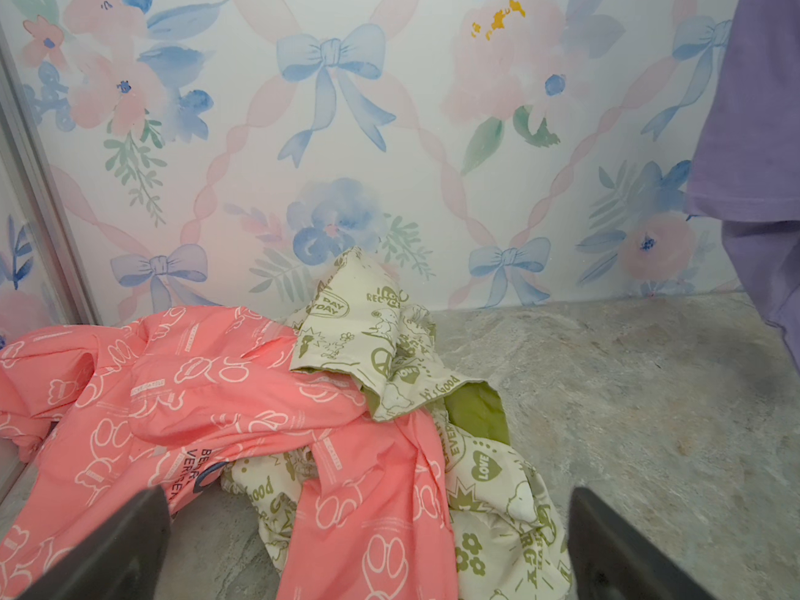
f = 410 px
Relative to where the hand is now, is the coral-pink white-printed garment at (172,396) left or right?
Left
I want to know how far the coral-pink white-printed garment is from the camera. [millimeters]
Approximately 361 mm
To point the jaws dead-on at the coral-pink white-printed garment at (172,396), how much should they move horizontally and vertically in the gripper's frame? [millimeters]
Left by 165 mm / down by 163 mm
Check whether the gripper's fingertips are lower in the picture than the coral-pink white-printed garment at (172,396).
Yes
